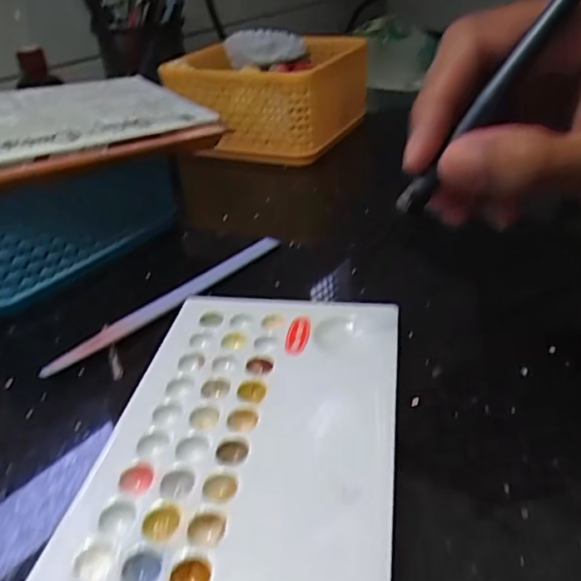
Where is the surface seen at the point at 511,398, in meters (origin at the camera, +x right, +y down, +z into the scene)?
(0.080, 0.039, 0.204)

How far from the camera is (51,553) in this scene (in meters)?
0.156

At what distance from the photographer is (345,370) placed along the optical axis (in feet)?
0.680

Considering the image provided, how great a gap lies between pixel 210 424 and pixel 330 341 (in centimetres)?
5.8

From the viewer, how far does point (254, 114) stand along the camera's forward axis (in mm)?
410

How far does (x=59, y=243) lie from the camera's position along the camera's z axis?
0.281 meters

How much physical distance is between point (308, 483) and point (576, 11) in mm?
164

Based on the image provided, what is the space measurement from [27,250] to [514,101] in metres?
0.219

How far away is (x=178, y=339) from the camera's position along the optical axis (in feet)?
0.754

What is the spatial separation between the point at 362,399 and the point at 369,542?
0.169 ft

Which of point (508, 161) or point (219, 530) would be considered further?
point (508, 161)

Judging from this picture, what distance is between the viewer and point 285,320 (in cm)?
23.8

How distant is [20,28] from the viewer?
0.477 metres

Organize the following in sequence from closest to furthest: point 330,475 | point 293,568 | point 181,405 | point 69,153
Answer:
point 293,568 → point 330,475 → point 181,405 → point 69,153

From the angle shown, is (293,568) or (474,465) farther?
(474,465)

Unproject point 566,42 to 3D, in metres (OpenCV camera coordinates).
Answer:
(0.086, -0.077, 0.177)

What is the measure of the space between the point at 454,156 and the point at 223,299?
0.117m

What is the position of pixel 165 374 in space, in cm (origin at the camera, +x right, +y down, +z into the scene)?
(-4.7, 3.2, 21.3)

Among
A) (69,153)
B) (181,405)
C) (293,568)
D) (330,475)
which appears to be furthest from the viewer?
(69,153)

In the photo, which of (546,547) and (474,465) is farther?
(474,465)

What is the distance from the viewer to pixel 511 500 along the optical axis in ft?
0.559

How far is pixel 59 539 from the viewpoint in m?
0.160

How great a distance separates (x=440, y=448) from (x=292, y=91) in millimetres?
277
